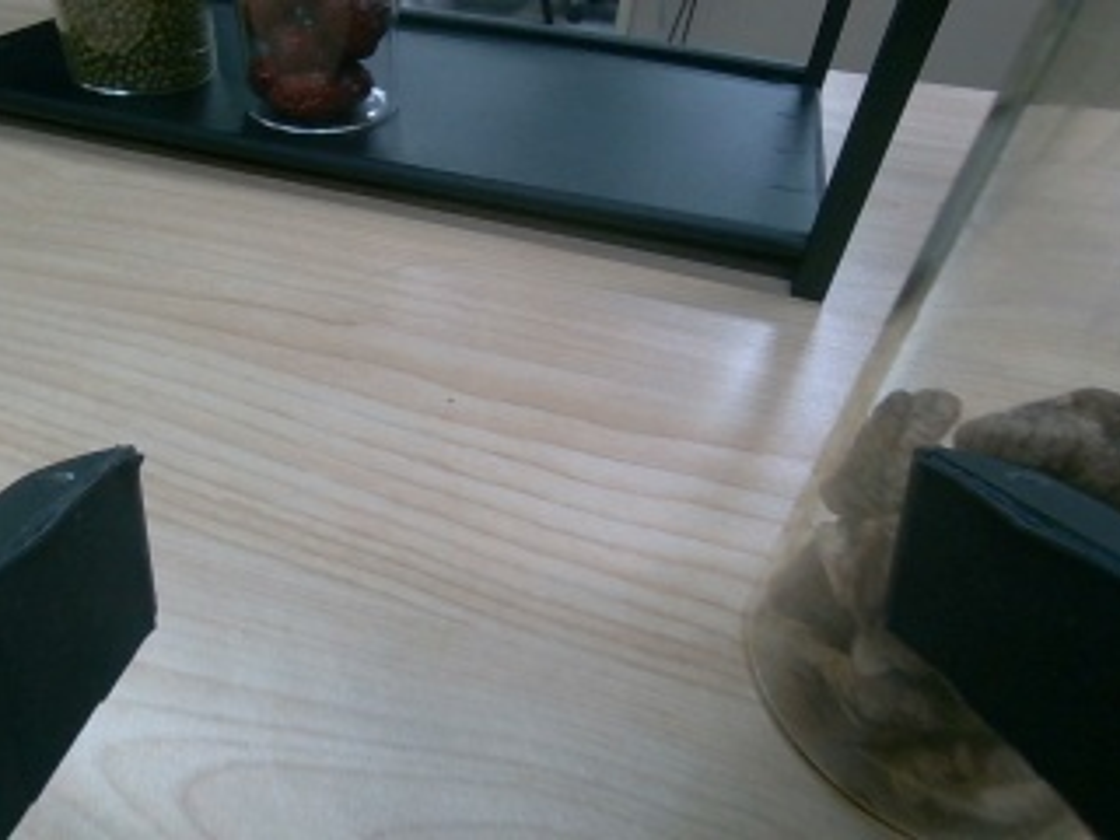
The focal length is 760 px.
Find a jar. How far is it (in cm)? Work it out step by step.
Pixel: (138, 43)
Endpoints: (64, 47), (211, 47)
Size in the image = 211 - 64 = 147 px
Real size ≈ 6.0 cm
Depth = focal length × real size / size in the image = 760 × 6.0 / 147 = 31.0 cm
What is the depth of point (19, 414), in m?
0.18
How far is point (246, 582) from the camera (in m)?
0.15
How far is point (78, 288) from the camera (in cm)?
22.7
